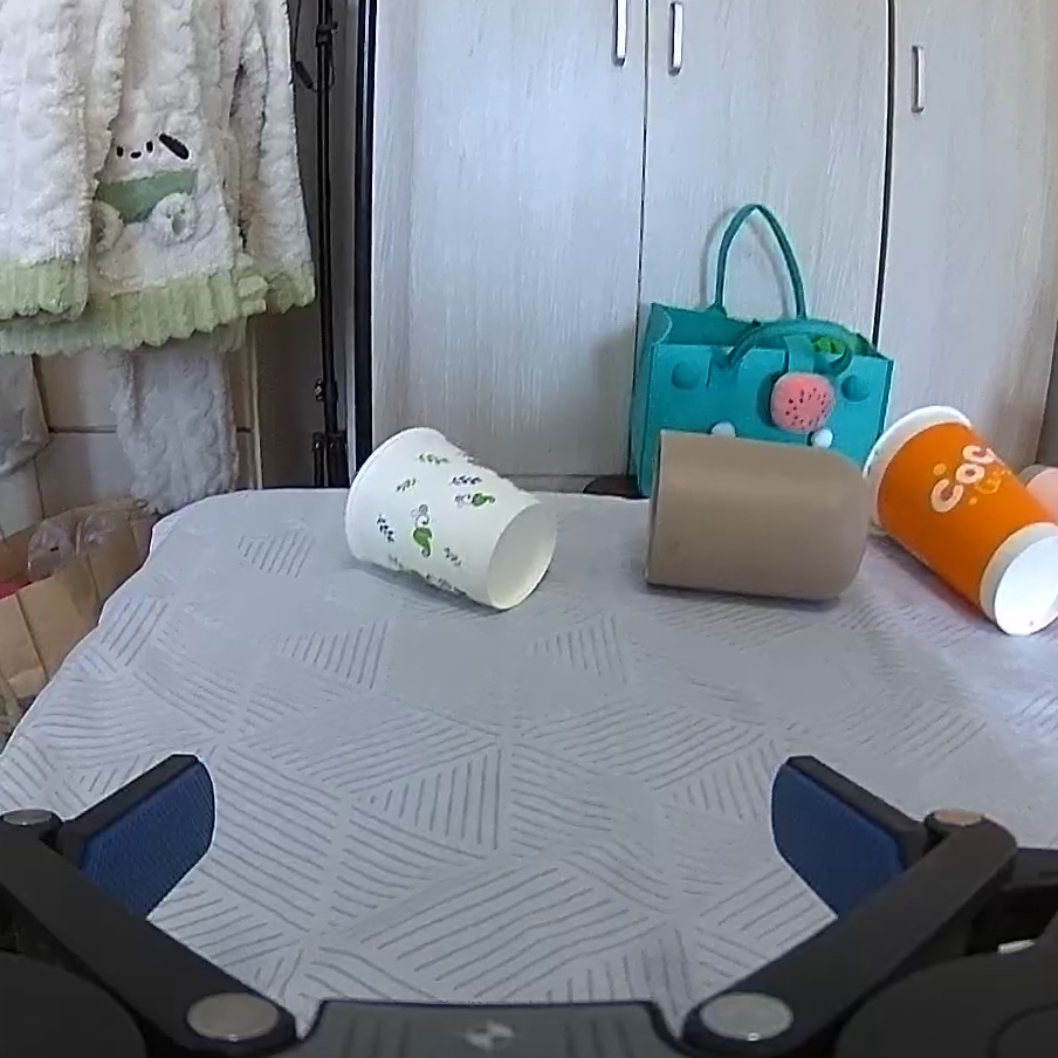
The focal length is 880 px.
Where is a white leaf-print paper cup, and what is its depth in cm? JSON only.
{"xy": [448, 519], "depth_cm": 38.2}
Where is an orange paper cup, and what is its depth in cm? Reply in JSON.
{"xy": [975, 522], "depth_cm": 39.9}
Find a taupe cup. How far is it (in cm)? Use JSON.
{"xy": [760, 530], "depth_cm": 38.9}
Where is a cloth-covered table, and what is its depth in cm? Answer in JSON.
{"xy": [533, 775], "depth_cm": 28.6}
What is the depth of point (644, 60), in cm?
94.5
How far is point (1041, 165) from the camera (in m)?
1.008
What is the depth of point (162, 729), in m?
0.297
